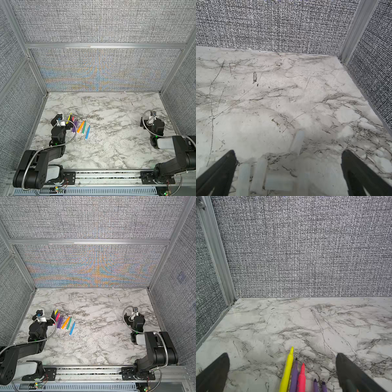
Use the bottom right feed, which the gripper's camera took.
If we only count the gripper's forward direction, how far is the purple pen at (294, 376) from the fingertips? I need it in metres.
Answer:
0.066
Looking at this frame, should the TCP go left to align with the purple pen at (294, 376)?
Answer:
No.
